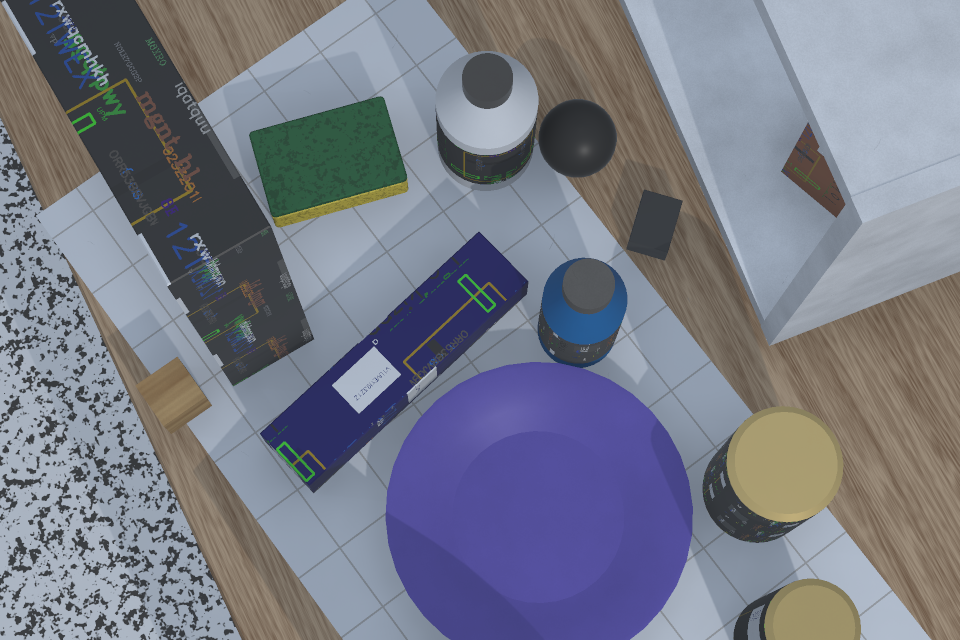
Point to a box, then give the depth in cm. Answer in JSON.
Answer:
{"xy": [169, 176], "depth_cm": 94.7}

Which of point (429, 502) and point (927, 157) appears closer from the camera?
point (927, 157)

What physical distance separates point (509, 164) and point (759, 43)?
191mm

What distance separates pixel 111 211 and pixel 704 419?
40.3 centimetres

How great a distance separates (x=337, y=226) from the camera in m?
1.223

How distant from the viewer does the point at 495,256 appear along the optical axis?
1182 mm

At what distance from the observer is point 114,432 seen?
184.0 centimetres

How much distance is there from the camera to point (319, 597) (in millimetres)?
1171

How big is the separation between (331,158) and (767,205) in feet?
0.917

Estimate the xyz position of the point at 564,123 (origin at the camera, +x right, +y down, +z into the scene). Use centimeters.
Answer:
(5.3, -12.3, 118.8)

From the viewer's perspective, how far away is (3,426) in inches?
72.45

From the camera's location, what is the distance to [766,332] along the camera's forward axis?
1201 millimetres

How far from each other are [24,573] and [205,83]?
2.416 feet

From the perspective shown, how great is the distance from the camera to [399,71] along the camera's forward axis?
1.246 meters

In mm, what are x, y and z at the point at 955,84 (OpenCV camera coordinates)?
(235, -116, 938)

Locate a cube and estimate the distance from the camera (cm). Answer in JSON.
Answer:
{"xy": [173, 395], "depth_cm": 116.6}

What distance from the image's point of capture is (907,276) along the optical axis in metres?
1.151

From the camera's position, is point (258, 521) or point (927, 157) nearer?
point (927, 157)

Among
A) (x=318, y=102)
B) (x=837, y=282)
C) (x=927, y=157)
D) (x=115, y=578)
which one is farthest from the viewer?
(x=115, y=578)
